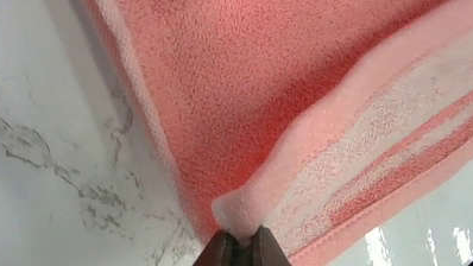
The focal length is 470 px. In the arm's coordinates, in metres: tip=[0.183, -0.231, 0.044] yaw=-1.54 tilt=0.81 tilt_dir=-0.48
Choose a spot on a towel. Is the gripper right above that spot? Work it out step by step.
Towel: at (313, 38)
Where the gripper would land: (241, 240)
Offset right in the picture ≈ 0.044 m
Offset up in the picture ≈ 0.067 m
Picture right, in the arm's axes = (cos(yaw), sin(yaw)) = (cos(-1.54), sin(-1.54)) = (0.031, -1.000)
Picture up, in the arm's axes = (-sin(yaw), cos(yaw)) = (1.000, 0.031)
Move = offset right × picture right + offset up × picture up = 0.044 × (0.031, -1.000) + 0.067 × (1.000, 0.031) = (0.068, -0.042) m
Goal = tip + move = (0.183, -0.231) + (0.068, -0.042) = (0.251, -0.273) m
Length of the move = √(0.068² + (-0.042)²) = 0.080 m
Lined up (within 0.02 m)? 0.080 ≥ 0.02, so no
